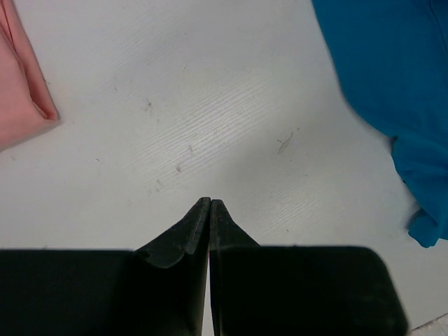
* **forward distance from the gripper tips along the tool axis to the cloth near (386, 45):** 218 millimeters
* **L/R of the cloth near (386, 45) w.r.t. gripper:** right
